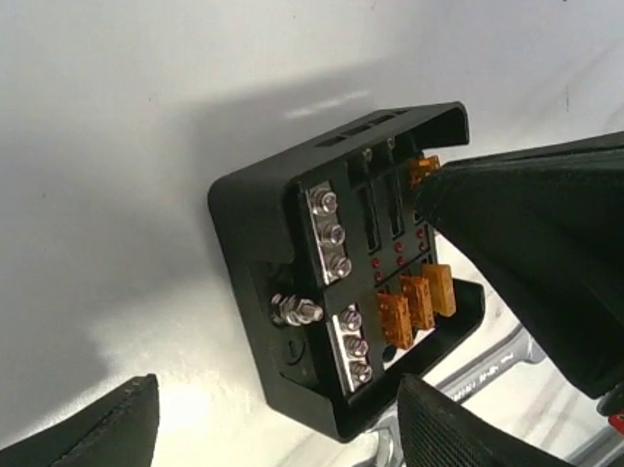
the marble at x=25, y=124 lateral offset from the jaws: 0.052 metres to the left
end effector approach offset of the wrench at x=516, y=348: 0.101 metres
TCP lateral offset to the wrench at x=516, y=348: 0.136 metres to the right
